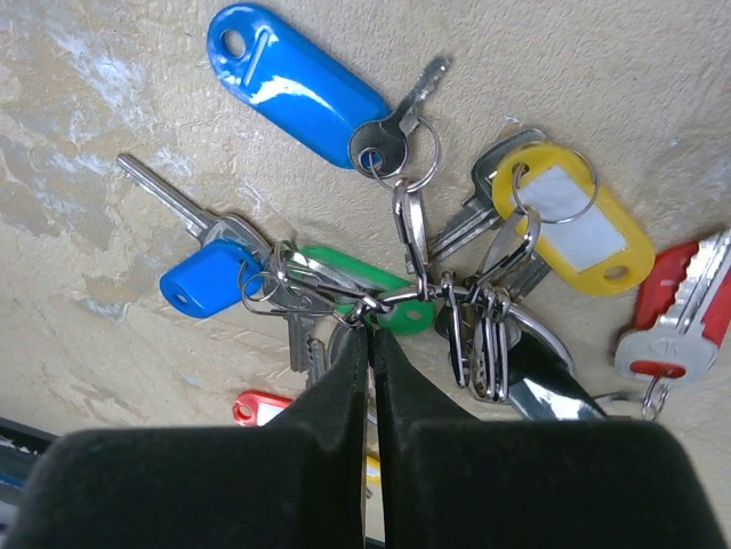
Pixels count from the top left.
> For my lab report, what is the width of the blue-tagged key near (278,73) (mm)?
20mm
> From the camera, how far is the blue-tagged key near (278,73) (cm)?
10.3cm
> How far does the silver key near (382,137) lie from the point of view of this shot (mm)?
107mm
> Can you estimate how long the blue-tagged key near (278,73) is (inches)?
1.6in
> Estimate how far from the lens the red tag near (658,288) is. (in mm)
118mm
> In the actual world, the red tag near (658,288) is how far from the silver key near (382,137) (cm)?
8.3cm
